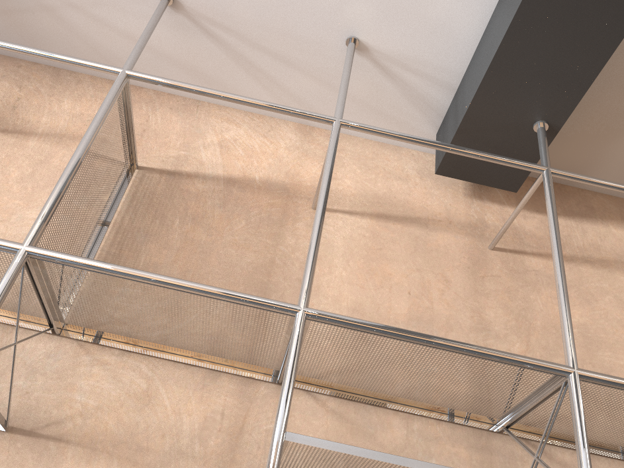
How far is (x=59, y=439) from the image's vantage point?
1305 mm

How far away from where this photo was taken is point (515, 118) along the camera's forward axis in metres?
1.65

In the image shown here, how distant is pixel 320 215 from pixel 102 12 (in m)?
1.04

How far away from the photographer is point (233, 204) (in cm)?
177

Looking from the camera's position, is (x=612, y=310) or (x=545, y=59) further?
(x=612, y=310)

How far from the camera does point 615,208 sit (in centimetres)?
204

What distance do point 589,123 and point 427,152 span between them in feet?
1.68

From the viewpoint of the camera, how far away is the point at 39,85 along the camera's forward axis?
1929mm

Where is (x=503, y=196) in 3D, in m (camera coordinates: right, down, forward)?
(0.64, -0.13, 1.98)

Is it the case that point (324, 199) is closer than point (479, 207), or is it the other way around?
point (324, 199)

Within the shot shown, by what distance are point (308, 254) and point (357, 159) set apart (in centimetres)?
79

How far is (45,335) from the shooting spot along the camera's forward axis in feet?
4.72

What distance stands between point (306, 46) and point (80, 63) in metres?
0.66

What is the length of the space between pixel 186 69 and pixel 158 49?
0.11m

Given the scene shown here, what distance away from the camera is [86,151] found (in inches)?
52.4

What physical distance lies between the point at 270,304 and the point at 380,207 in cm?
79

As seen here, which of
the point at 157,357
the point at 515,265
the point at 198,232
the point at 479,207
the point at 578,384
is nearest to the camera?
the point at 578,384

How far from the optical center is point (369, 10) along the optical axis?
1.65 meters

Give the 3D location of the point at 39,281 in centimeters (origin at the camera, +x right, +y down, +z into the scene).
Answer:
(-58, 10, 123)

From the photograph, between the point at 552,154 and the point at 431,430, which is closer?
the point at 431,430

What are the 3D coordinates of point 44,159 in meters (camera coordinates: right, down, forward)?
(-0.81, -0.22, 1.75)

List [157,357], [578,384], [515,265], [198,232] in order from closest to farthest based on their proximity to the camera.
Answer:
1. [578,384]
2. [157,357]
3. [198,232]
4. [515,265]

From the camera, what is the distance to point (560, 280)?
1.33 meters
